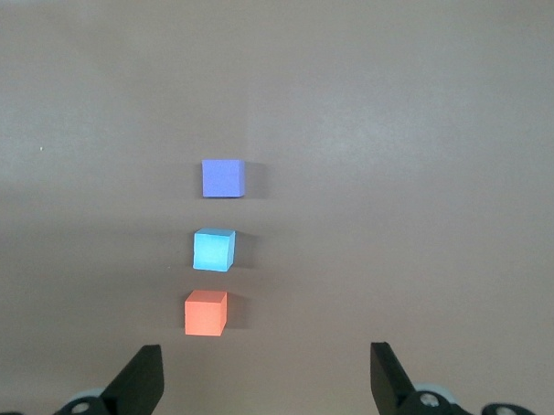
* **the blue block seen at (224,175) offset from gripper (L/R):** left 9.1 cm
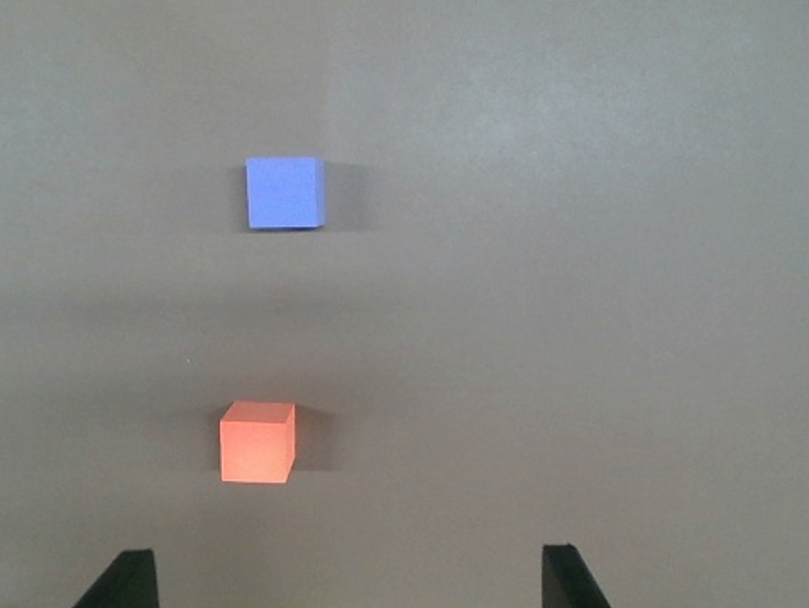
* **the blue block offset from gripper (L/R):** left 7.8 cm
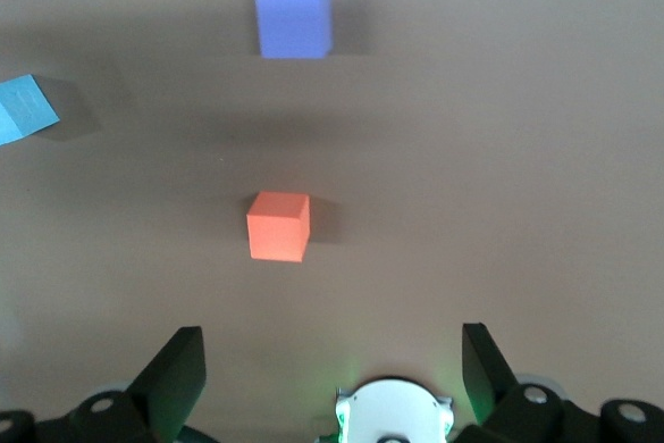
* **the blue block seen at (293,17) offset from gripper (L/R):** left 5.1 cm
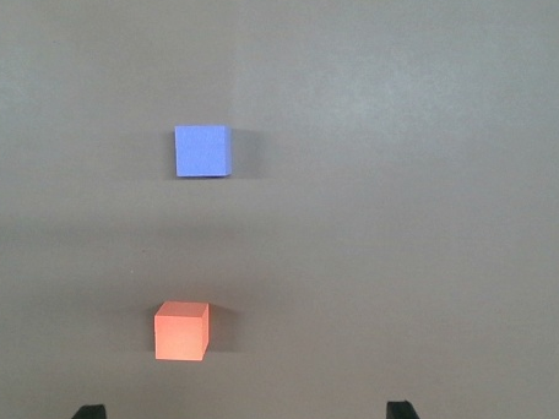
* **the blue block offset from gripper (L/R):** left 7.4 cm
